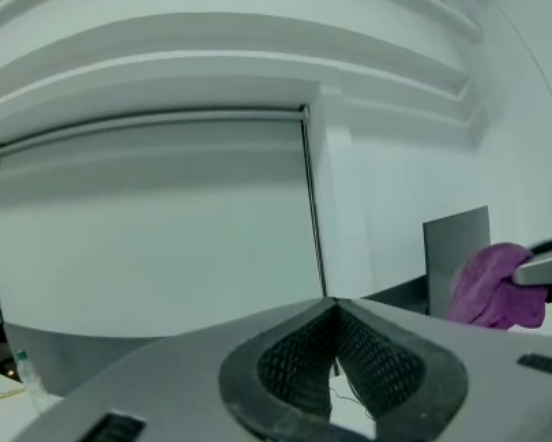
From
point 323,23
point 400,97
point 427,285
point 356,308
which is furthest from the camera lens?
point 400,97

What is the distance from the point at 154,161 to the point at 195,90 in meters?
0.322

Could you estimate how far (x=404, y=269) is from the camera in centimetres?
70.2

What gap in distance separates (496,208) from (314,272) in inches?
44.40

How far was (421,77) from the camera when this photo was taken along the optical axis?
0.784 m

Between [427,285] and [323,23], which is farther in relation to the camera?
[323,23]

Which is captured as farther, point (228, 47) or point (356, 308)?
point (228, 47)

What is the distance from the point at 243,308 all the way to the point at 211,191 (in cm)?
47.0

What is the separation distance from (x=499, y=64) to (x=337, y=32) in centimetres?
103.9

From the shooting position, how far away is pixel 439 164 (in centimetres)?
76.7

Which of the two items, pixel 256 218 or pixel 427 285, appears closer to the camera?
pixel 427 285

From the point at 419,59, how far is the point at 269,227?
1.137 metres

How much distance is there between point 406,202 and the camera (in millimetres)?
725

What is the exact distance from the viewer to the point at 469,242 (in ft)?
1.695

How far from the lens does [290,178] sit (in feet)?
2.830

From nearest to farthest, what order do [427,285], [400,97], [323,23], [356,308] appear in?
[356,308] < [427,285] < [323,23] < [400,97]

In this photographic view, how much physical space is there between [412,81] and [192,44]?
1.086 metres

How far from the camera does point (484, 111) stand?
69.6 cm

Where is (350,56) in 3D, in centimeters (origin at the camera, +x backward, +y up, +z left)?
(-72.6, 76.2, -30.3)

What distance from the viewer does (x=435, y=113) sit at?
0.791 metres

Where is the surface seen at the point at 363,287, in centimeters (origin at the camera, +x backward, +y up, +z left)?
(-63.6, -23.1, -28.2)

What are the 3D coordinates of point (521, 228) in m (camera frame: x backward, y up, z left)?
(-0.612, -0.088, -1.302)

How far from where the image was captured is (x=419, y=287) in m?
0.604
